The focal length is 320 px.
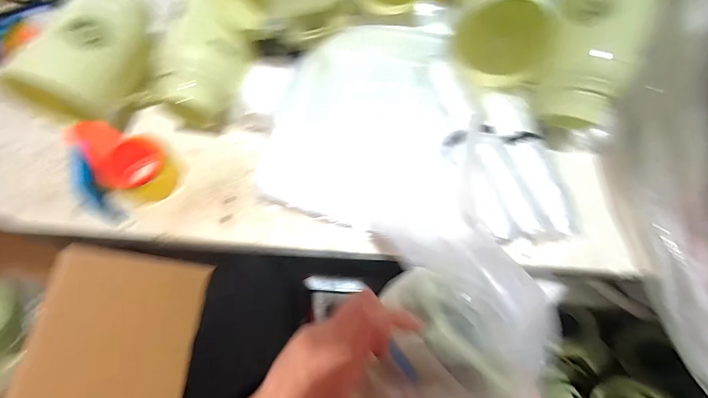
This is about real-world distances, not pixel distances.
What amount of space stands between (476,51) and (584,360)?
72.6 centimetres

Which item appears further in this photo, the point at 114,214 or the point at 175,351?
the point at 114,214

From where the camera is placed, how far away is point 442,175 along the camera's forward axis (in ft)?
1.55

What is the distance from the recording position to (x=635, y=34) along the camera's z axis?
0.47 meters

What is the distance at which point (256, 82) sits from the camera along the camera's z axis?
52.4cm

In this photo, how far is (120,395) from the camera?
1.204 ft

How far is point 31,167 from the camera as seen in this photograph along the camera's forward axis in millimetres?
509

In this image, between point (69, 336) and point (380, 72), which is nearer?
point (69, 336)

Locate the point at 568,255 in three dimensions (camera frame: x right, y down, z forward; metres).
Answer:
(0.398, 0.106, 0.587)

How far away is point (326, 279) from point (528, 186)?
62.6cm

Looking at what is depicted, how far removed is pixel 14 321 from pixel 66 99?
30.6 cm

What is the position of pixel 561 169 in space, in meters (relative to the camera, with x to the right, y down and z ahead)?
(0.384, -0.056, 0.588)

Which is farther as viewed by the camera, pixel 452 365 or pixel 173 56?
pixel 173 56

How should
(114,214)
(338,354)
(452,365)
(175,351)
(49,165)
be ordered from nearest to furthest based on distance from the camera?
(338,354), (452,365), (175,351), (114,214), (49,165)

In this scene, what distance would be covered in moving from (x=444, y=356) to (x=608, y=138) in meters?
0.50

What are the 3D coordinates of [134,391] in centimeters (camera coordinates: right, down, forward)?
(-26.0, 22.9, 37.6)

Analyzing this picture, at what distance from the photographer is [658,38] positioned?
0.47 meters

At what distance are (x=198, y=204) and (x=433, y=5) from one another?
1.897 feet

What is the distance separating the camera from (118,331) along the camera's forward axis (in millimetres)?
382

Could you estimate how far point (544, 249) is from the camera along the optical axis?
2.042 feet

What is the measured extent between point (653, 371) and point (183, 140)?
102.2 centimetres

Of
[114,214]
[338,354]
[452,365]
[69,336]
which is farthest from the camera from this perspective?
[114,214]

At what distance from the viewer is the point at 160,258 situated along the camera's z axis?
447 millimetres
